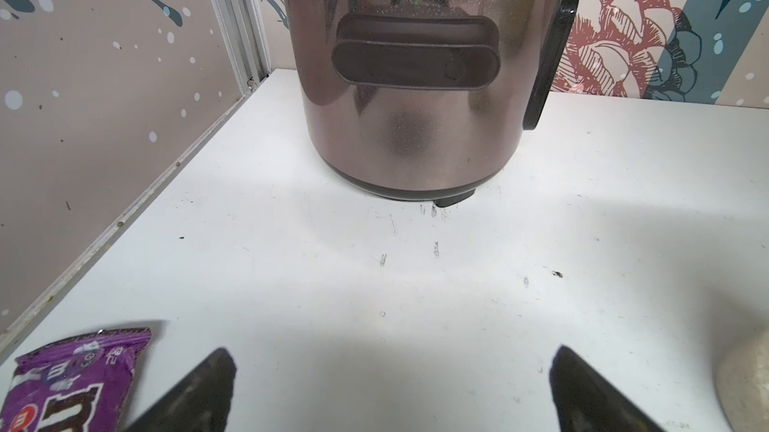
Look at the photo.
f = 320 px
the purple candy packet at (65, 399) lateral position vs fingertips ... 6 in to the left
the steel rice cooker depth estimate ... 6 in
